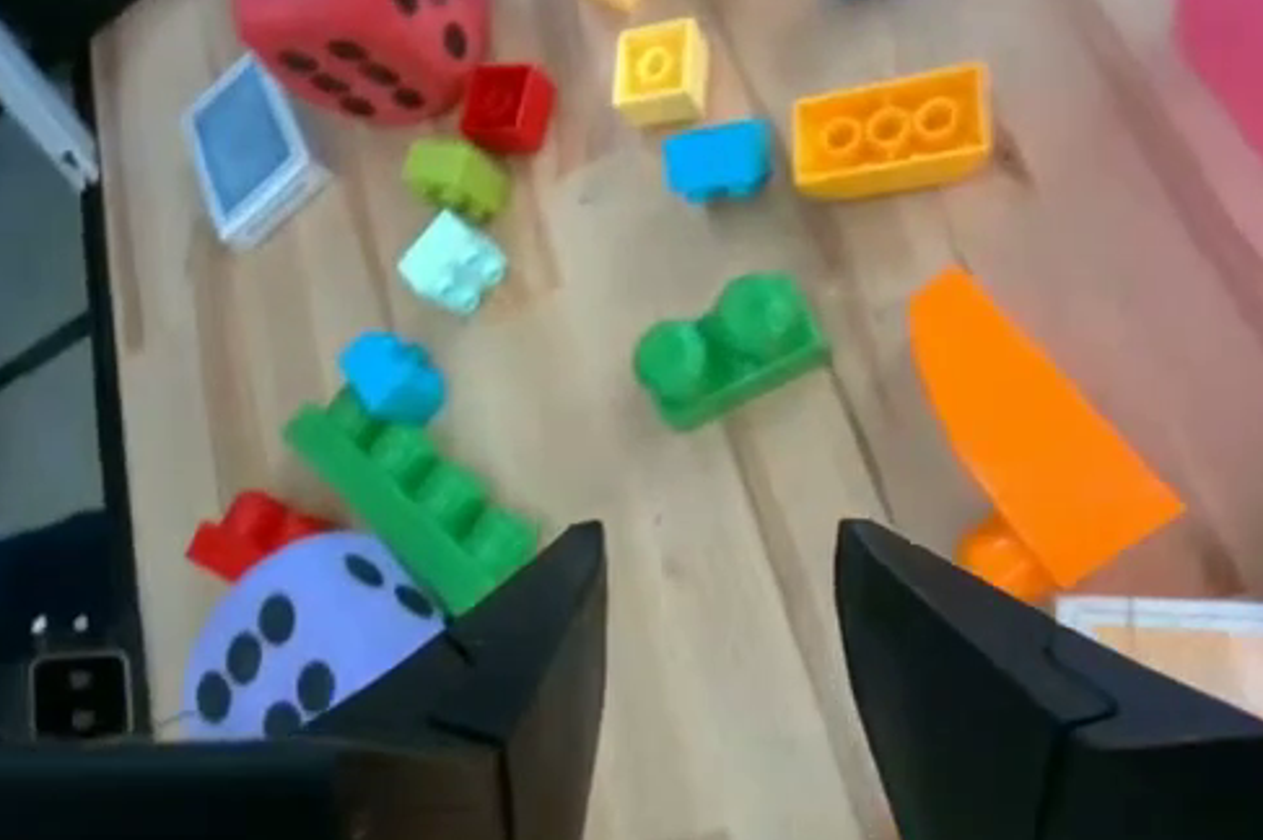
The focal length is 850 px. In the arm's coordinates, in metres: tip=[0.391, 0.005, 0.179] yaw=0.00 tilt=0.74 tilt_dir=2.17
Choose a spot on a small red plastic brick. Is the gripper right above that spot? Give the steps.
Small red plastic brick: at (509, 97)
Where the gripper would land: (956, 611)
Gap right in the image ≈ -0.160 m
Gap up in the image ≈ 0.213 m
Image right, in the arm's axes = (cos(yaw), sin(yaw)) = (cos(0.00), sin(0.00)) = (1.000, 0.000)
Image up, in the arm's axes = (-sin(yaw), cos(yaw)) = (0.000, 1.000)
Move = gap right × image right + gap up × image up = -0.160 × (1.000, 0.000) + 0.213 × (0.000, 1.000) = (-0.160, 0.213) m
Goal = tip + move = (0.391, 0.005) + (-0.160, 0.213) = (0.231, 0.218) m
Distance to move = √((-0.160)² + 0.213²) = 0.266 m
Lined up (within 0.02 m)? 0.266 ≥ 0.02, so no
